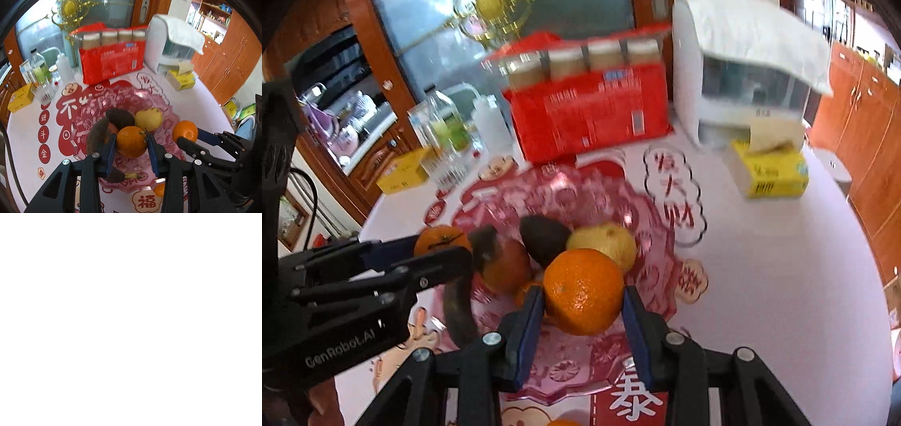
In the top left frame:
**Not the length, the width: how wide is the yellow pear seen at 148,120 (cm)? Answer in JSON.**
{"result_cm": 7}

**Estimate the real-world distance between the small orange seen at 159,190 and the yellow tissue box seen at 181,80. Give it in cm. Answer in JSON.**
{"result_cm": 42}

